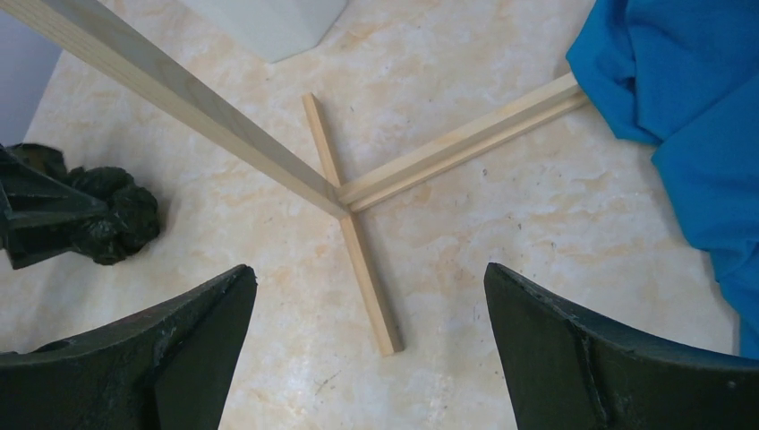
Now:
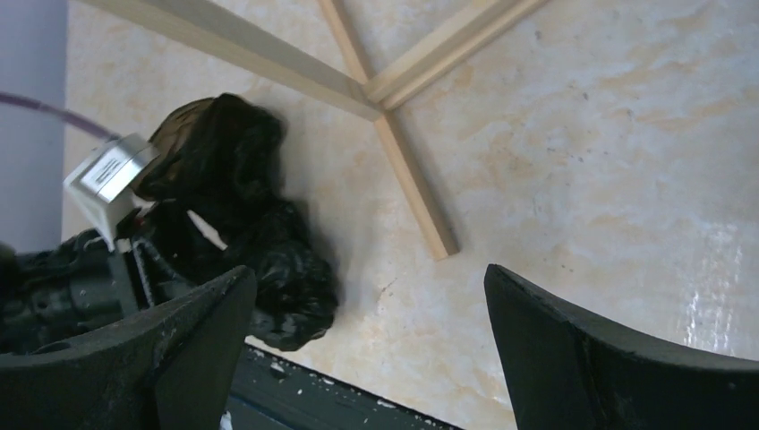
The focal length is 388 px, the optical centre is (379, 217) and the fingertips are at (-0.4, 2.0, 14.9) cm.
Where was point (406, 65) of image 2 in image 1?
[379, 177]
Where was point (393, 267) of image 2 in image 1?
[338, 359]
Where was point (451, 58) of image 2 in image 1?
[416, 178]
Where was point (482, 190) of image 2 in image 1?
[430, 294]
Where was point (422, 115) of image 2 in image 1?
[383, 220]
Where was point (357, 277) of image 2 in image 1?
[300, 366]
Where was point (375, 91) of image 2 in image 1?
[347, 195]
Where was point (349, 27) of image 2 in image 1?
[329, 137]
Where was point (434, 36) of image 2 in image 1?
[404, 159]
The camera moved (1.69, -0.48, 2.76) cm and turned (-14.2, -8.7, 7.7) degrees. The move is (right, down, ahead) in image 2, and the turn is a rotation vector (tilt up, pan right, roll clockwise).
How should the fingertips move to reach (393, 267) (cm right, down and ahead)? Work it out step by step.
Same point in image 1: (338, 359)
Lens distortion: small
With the camera's turn undone = (338, 359) rotated by (14.2, 8.7, -7.7) degrees = (410, 257)
Shift in x = 410 - 393 = 17 px
Pixels from centre = 410 - 379 = 31 px
Depth = (focal length * move right - pixels from centre * move ahead) / shift = (388 * 1.69 - 31 * 2.76) / 17 = (655.72 - 85.56) / 17 = 570.16 / 17 = 33.5 cm
Right of the camera = (x - centre x) * depth / focal length = (393 - 379) * 33.5 / 388 = 1.2 cm
Down from the camera = (y - centre y) * depth / focal length = (267 - 217) * 33.5 / 388 = 4.3 cm
From the fingertips = (right, down, depth) - fingertips = (1.2, 4.3, 33.5) - (-0.4, 2.0, 14.9) = (1.6, 2.3, 18.6) cm
Between the fingers? no
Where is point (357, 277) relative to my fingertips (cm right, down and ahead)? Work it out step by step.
Same point in image 1: (300, 366)
Lens distortion: small
With the camera's turn undone = (300, 366) rotated by (14.2, 8.7, -7.7) degrees = (376, 267)
Shift in x = 376 - 357 = 19 px
Pixels from centre = 376 - 379 = -3 px
Depth = (focal length * move right - pixels from centre * move ahead) / shift = (388 * 1.69 - (-3) * 2.76) / 19 = (655.72 - (-8.28)) / 19 = 664 / 19 = 34.9 cm
Right of the camera = (x - centre x) * depth / focal length = (357 - 379) * 34.9 / 388 = -2.0 cm
Down from the camera = (y - centre y) * depth / focal length = (277 - 217) * 34.9 / 388 = 5.4 cm
From the fingertips = (right, down, depth) - fingertips = (-2.0, 5.4, 34.9) - (-0.4, 2.0, 14.9) = (-1.6, 3.4, 20.0) cm
Between the fingers? no
